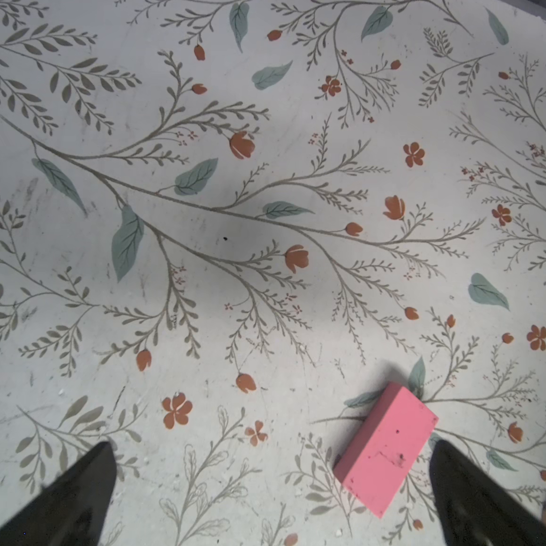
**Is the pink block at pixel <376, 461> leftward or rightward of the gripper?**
right

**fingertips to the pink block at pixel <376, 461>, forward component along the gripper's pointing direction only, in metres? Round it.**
0.05

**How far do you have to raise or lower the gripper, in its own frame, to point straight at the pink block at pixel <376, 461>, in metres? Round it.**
0.07 down

